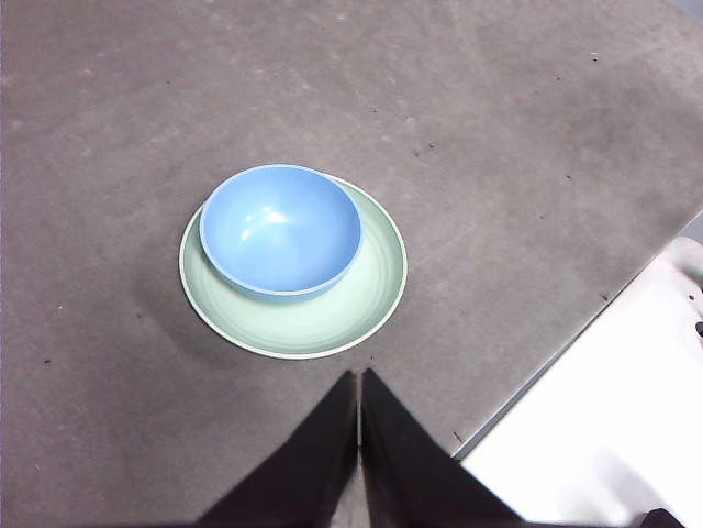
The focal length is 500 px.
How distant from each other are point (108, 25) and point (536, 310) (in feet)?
1.941

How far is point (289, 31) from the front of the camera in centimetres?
65.4

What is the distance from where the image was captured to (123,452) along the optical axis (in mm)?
360

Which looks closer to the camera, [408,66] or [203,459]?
[203,459]

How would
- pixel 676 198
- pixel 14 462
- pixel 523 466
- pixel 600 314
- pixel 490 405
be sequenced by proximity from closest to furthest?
1. pixel 14 462
2. pixel 523 466
3. pixel 490 405
4. pixel 600 314
5. pixel 676 198

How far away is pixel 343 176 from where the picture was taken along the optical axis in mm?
534

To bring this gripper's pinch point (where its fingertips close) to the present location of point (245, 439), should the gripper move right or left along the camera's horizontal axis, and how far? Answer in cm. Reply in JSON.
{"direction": "left", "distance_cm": 8.7}

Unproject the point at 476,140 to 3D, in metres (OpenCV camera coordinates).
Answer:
(0.139, -0.148, 0.597)

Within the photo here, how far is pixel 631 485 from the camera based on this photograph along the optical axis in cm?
39.7

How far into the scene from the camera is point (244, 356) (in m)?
0.413

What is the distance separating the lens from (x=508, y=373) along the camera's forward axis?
440mm

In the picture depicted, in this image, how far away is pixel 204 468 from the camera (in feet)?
1.190

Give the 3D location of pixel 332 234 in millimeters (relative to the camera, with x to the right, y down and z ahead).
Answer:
(-26, -28, 471)

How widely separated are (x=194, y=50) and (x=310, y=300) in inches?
14.50

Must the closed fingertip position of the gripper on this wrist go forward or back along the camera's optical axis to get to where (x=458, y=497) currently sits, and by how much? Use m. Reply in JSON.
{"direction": "back", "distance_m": 0.052}

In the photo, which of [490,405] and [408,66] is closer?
[490,405]

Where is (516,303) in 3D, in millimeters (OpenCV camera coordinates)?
(151, 37, 481)

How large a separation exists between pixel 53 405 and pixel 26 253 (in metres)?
0.143

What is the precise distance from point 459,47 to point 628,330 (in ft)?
1.437

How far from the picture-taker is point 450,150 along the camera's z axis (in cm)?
58.0

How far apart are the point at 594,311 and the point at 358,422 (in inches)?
17.40

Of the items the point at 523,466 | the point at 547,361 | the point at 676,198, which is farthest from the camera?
the point at 676,198

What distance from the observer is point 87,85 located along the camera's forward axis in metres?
0.548

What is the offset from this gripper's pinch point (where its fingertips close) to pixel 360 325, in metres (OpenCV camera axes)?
(0.000, 0.024, 0.315)

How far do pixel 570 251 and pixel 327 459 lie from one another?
50.2 cm

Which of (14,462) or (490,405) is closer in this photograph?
(14,462)

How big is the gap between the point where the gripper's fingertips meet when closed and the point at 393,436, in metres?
0.035
